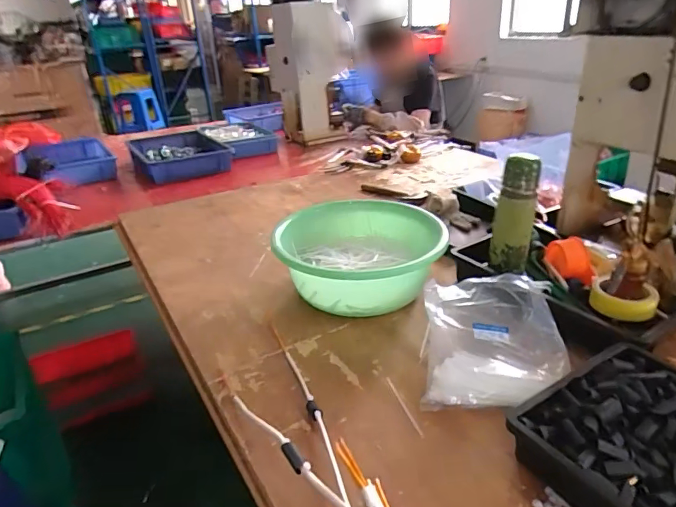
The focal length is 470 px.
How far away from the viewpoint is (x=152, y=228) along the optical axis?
4.020ft

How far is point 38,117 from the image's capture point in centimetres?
183.5

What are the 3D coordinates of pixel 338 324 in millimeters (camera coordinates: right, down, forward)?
(2, 122, 805)

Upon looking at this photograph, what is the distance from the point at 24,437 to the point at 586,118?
1563 millimetres

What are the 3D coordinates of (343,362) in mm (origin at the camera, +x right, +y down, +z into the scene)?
(9, 167, 718)

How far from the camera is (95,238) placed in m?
2.498

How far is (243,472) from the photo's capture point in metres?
0.572

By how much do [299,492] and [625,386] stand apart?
1.316 feet

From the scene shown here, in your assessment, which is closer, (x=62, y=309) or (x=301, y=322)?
(x=301, y=322)

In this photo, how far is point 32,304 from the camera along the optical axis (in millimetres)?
2274

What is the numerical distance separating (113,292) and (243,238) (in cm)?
141.4

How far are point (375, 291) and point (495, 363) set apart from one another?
0.703 ft

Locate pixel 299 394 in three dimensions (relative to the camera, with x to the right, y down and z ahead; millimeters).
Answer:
(-53, 196, 658)

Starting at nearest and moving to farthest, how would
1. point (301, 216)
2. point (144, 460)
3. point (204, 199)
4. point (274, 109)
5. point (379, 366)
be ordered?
1. point (379, 366)
2. point (301, 216)
3. point (204, 199)
4. point (144, 460)
5. point (274, 109)

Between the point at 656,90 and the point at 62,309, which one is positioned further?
the point at 62,309

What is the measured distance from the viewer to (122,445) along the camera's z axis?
62.01 inches

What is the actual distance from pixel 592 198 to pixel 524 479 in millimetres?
761

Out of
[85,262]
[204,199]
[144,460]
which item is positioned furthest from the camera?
[85,262]

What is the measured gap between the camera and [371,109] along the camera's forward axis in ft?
6.753

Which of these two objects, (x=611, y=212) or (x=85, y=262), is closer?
(x=611, y=212)

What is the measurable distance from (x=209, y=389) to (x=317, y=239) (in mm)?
405

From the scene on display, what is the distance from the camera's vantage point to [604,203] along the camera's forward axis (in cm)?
106.0

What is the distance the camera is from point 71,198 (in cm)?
133.5
